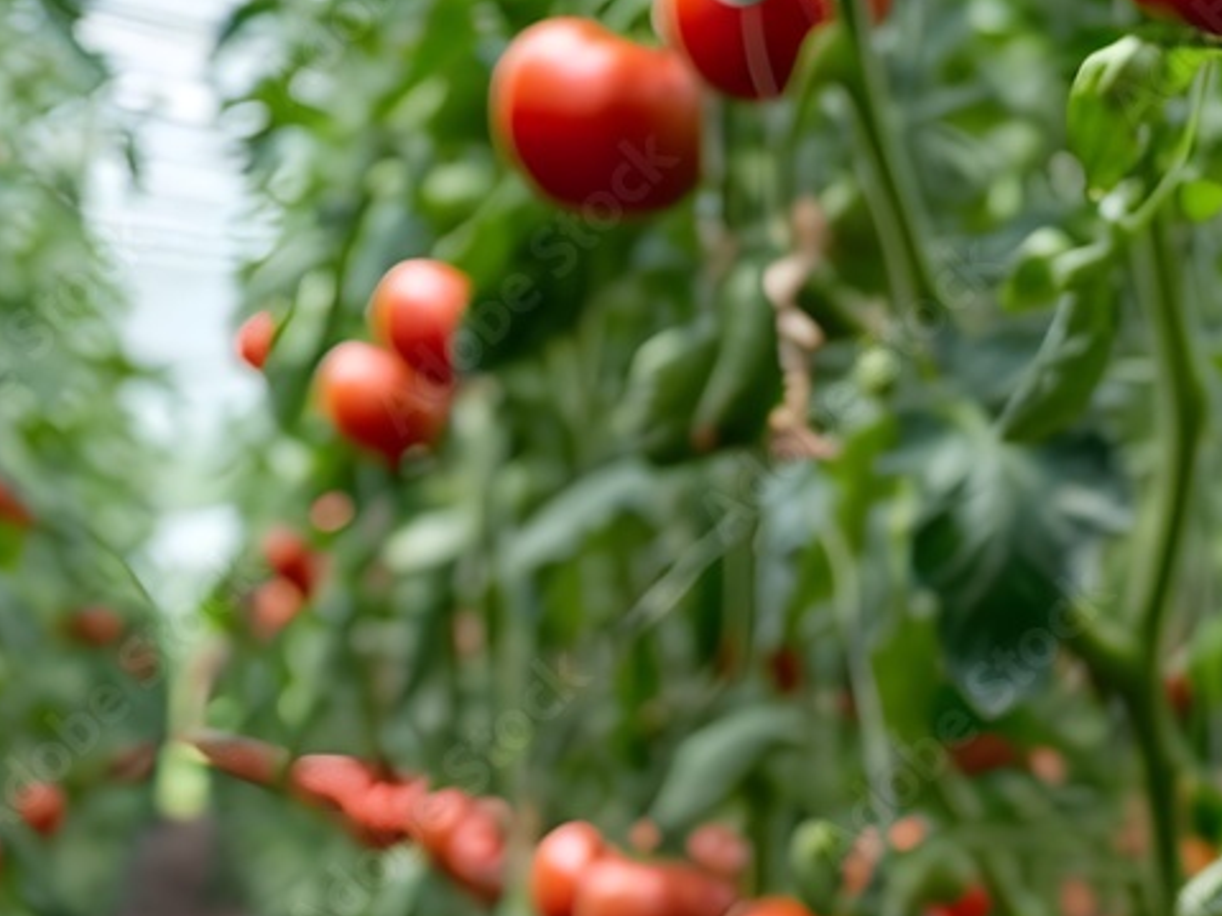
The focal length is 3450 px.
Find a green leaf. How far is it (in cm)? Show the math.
Pixel: (1011, 552)
Opposite edges: (975, 708), (1034, 447)
Apparent span = √((1034 − 975)² + (708 − 447)²) = 268 px
Real span ≈ 5.9 cm
Distance from the camera = focal length × real span ÷ apparent span = 3450 × 5.9 ÷ 268 = 76.0 cm
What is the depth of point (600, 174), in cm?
92.8
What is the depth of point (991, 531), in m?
0.759
